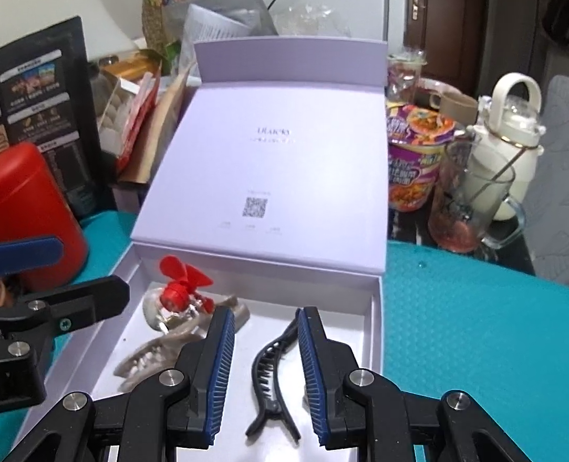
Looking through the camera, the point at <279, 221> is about 26.5 centimetres away.
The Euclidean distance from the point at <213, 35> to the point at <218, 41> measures 9.4 centimetres.
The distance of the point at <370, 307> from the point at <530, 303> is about 18.7 centimetres.
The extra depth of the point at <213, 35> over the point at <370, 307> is 14.1 centimetres.
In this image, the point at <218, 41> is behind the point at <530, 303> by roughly 6.6 centimetres.
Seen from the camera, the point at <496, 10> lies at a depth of 219.5 centimetres.
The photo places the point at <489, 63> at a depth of 258.2 centimetres.
